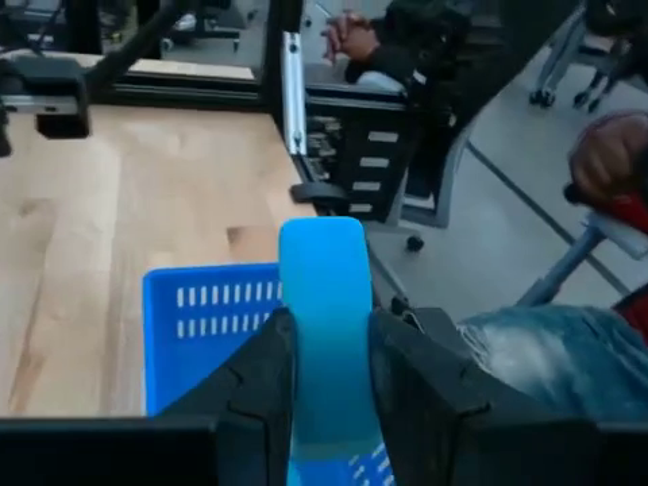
| foreground pick, the surface at (x=62, y=180) vs the surface at (x=301, y=111) | the surface at (x=62, y=180) |
| measured depth of the surface at (x=436, y=354) | 8.0 cm |
| distance from camera to the surface at (x=461, y=350) | 25.3 cm |
| farther from camera (the surface at (x=373, y=172) vs the surface at (x=575, y=92)) | the surface at (x=575, y=92) |
| real distance the surface at (x=436, y=354) to the surface at (x=461, y=350) | 18.7 cm |
| true distance the surface at (x=563, y=404) to the surface at (x=373, y=172) | 39.4 cm |
| the surface at (x=563, y=404) depth (from camera) | 55.3 cm |
